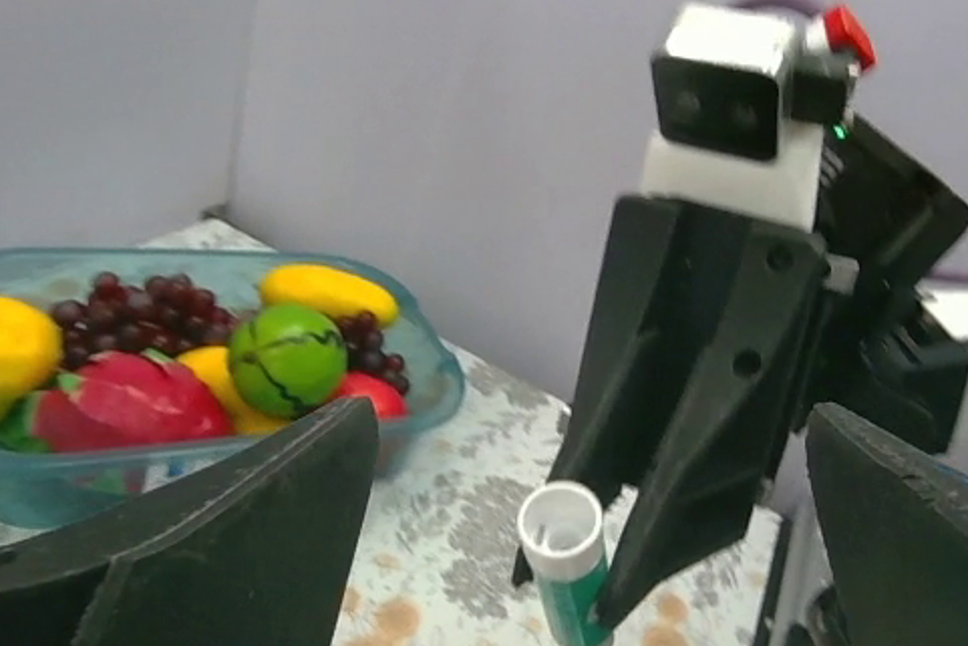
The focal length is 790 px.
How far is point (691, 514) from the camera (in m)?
0.224
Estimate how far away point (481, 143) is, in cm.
80.1
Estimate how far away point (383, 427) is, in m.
0.574
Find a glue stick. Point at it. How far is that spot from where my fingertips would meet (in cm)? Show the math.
Where the fingertips would meet: pixel (588, 417), depth: about 14.9 cm
Glue stick: pixel (560, 516), depth: about 18.7 cm
Ahead = object depth - fingertip depth = 18.7 - 14.9 = 3.8 cm
Right of the fingertips: about -0.7 cm
Down from the fingertips: about 2.8 cm
Distance = sqrt(ahead^2 + right^2 + down^2) = sqrt(3.8^2 + (-0.7)^2 + 2.8^2) = 4.8 cm
